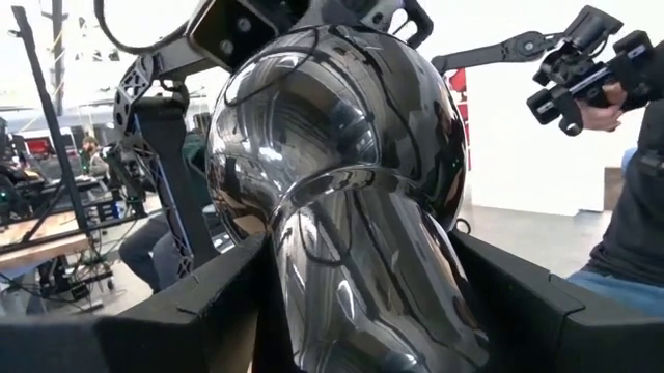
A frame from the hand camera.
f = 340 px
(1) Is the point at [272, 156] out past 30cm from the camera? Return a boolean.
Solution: False
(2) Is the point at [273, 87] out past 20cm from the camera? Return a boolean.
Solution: False
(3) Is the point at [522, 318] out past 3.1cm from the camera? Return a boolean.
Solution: True
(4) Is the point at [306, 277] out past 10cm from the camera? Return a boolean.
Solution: False
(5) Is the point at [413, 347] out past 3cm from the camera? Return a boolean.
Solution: True
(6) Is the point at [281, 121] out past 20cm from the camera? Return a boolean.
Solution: False
